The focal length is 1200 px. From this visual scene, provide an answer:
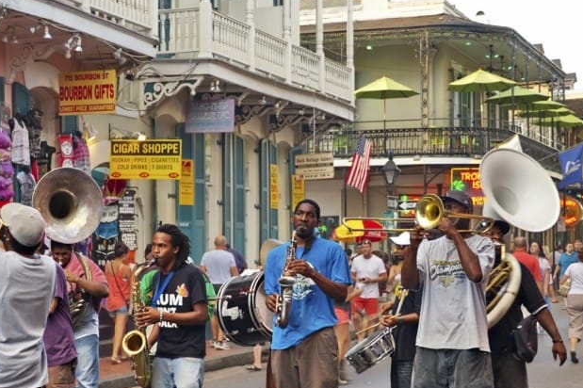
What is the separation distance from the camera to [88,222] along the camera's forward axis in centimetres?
912

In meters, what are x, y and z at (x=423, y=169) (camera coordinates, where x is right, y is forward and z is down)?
(4.22, 38.73, -0.77)

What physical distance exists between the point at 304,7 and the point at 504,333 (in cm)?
3824

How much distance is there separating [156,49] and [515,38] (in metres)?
22.0

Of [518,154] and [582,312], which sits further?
[582,312]

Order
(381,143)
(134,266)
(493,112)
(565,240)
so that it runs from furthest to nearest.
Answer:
1. (565,240)
2. (493,112)
3. (381,143)
4. (134,266)

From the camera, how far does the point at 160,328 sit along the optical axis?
25.9 feet

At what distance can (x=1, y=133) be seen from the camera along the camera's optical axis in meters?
15.5

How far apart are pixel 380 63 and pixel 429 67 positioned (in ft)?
6.88

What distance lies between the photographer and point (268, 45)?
22.4 meters

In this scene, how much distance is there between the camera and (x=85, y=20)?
16.3 m

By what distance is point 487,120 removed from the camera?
4182 centimetres

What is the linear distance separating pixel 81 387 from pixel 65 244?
4.20 feet

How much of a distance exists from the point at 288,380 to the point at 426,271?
1.13 metres

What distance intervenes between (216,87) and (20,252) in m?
14.1

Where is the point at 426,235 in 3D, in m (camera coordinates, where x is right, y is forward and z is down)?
(0.82, 7.36, 0.26)

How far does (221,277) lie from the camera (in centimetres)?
1806

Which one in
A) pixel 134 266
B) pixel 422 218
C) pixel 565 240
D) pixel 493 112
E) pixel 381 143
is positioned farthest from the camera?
pixel 565 240

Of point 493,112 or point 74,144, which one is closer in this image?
point 74,144

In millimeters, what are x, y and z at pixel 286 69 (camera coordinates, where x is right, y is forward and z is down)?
(-92, 23109, -2388)

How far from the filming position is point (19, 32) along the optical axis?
629 inches

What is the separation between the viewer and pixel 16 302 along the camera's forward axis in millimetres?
6320

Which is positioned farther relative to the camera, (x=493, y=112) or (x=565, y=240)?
(x=565, y=240)
